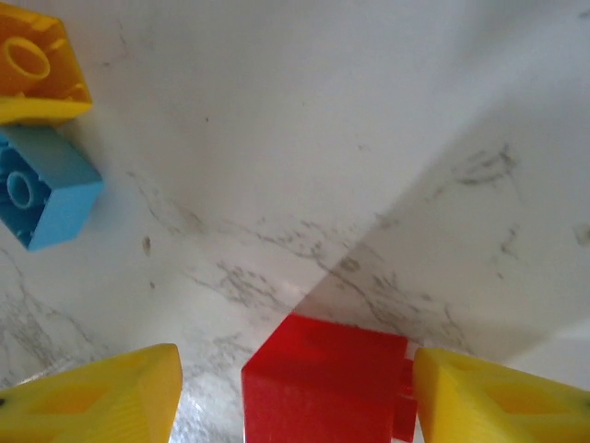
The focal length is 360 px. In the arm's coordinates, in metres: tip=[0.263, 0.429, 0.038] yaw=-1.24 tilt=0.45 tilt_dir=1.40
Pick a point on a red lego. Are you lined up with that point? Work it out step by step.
Red lego: pixel (323, 383)
Where the gripper would land: (298, 363)
Offset right in the image ≈ 0.008 m
Offset up in the image ≈ -0.003 m
Image right, in the arm's axes = (cos(yaw), sin(yaw)) = (cos(-1.24), sin(-1.24)) = (0.325, -0.946)
Image up, in the arm's axes = (-sin(yaw), cos(yaw)) = (0.946, 0.325)
Move = offset right * image right + offset up * image up = 0.008 * (0.325, -0.946) + (-0.003) * (0.946, 0.325) = (0.000, -0.009) m
Goal = tip + move = (0.263, 0.429) + (0.000, -0.009) = (0.263, 0.420) m
Length of the move = sqrt(0.000^2 + (-0.009)^2) = 0.009 m
Lined up (within 0.02 m)? 0.009 < 0.02, so yes
